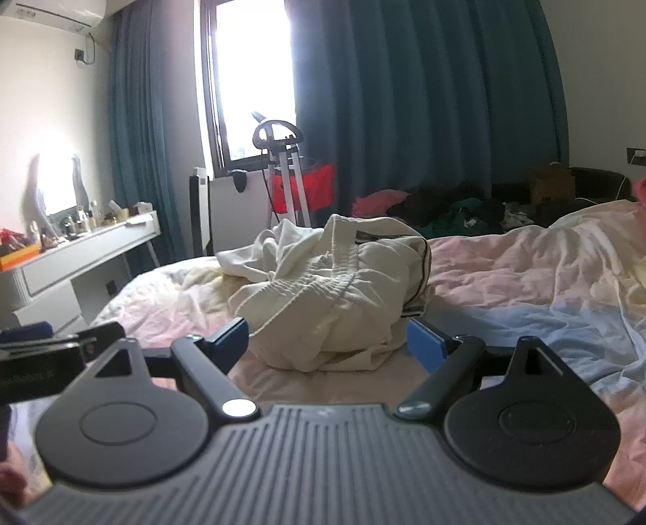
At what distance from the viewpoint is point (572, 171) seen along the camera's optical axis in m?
1.22

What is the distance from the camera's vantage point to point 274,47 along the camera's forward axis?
1.54 m

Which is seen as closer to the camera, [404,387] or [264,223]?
[404,387]

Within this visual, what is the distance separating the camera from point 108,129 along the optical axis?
5.208ft

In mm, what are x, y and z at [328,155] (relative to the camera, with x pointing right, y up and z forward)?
(-4, 530, 1580)

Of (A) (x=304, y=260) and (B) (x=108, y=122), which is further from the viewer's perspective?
(B) (x=108, y=122)

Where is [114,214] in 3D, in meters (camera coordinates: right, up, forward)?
(-1.317, 0.237, 1.497)

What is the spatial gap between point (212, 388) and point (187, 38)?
2.25 metres

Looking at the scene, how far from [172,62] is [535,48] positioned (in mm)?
2407

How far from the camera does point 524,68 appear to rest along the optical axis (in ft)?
4.30

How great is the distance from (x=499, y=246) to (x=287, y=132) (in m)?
1.05

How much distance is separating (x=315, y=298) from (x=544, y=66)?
211.3cm

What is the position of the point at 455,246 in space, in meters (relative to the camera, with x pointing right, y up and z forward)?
(0.276, 0.015, 0.615)

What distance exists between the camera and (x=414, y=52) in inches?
53.44

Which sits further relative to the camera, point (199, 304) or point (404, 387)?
point (199, 304)

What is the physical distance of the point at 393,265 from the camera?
40.2 centimetres

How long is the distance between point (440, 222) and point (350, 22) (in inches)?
47.91

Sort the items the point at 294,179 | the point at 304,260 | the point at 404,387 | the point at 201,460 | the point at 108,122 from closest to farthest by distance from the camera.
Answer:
the point at 201,460
the point at 404,387
the point at 304,260
the point at 294,179
the point at 108,122

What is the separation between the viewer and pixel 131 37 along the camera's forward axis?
4.493 ft

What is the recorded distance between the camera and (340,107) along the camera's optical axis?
149.9 centimetres

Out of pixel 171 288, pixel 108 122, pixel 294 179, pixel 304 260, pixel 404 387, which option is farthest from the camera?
pixel 108 122

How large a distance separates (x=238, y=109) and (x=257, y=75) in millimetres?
257

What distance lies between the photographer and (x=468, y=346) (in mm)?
84
